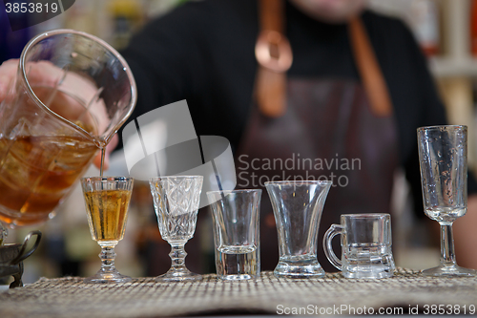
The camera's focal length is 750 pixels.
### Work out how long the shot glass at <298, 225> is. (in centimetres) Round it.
8

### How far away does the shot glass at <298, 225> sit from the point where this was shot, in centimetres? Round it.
59

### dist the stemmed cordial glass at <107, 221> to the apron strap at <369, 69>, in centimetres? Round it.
56

